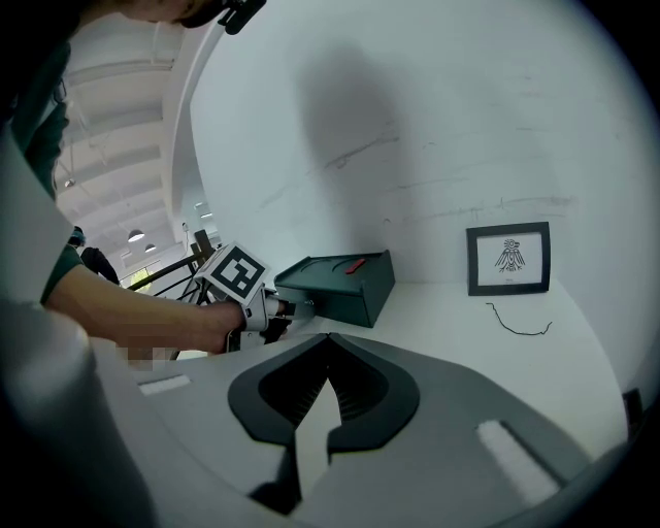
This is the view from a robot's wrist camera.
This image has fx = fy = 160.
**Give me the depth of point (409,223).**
about 0.264 m

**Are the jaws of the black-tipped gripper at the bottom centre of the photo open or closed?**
The jaws are partly open, with a gap between them.

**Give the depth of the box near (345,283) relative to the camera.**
about 0.261 m

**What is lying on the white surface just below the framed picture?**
A thin, dark string or cord lies just below the framed picture.

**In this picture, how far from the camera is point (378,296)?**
about 0.255 m

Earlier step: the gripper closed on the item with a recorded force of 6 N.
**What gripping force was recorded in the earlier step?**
6 N

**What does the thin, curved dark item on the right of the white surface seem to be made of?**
String or thin cord

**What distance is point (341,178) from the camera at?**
about 0.302 m

